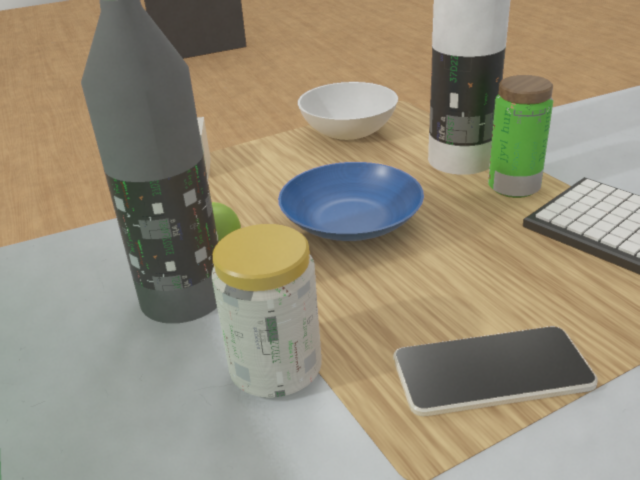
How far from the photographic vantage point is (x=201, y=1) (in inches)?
127.07

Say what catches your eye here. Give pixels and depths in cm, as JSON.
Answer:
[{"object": "jar", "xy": [520, 135], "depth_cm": 74.6}]

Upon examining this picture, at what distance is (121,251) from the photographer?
2.460ft

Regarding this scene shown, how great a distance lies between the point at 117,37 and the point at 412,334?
0.354 meters

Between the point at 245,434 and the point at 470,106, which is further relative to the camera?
the point at 470,106

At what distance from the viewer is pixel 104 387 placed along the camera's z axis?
1.871 ft

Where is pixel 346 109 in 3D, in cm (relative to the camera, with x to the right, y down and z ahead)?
(4.1, -20.3, 102.5)

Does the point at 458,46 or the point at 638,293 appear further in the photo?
the point at 458,46

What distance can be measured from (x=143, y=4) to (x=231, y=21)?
1344 mm

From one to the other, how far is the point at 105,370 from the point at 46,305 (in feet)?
0.433

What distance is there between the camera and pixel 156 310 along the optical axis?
2.075ft

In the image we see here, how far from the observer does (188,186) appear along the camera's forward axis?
57.2cm

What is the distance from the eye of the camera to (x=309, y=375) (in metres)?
0.545

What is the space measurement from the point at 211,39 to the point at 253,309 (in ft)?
10.114

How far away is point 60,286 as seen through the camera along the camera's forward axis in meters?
0.700

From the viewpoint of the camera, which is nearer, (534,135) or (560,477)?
(560,477)

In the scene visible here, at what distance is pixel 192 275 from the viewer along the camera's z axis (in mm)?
614

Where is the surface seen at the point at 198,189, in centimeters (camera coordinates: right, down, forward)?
(-10.8, -4.5, 58.4)
